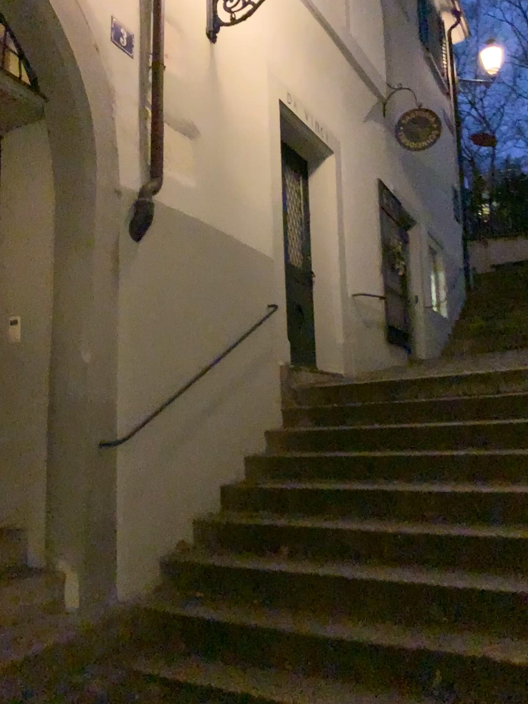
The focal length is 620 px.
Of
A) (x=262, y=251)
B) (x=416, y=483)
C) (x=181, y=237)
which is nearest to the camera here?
(x=416, y=483)

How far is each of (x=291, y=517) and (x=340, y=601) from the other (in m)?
0.74

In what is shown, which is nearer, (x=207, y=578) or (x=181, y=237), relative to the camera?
(x=207, y=578)

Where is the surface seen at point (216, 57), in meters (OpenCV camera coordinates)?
(-0.35, -2.18, 4.54)

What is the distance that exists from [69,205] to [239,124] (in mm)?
1871

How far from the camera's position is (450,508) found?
3.28 metres

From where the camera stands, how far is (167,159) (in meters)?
3.86

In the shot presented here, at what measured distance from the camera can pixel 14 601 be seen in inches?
115

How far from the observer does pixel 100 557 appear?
3.12 m

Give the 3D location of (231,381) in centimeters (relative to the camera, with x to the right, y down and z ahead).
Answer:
(-23, 21, 426)

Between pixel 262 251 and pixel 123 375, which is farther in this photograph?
pixel 262 251

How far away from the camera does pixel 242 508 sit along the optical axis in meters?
3.87

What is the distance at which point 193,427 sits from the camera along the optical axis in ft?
12.6

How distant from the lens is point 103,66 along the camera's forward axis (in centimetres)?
342

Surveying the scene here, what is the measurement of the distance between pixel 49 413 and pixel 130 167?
149 centimetres

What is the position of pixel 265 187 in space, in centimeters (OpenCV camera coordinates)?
(1, -133, 498)

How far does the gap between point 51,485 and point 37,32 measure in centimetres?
235

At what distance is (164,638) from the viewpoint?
300 centimetres

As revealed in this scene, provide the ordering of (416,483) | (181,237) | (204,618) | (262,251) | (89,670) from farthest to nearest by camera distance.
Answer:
1. (262,251)
2. (181,237)
3. (416,483)
4. (204,618)
5. (89,670)

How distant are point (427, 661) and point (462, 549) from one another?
0.67 metres

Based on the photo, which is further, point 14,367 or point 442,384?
point 442,384

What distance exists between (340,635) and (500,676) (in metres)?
0.66

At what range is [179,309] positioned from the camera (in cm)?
382
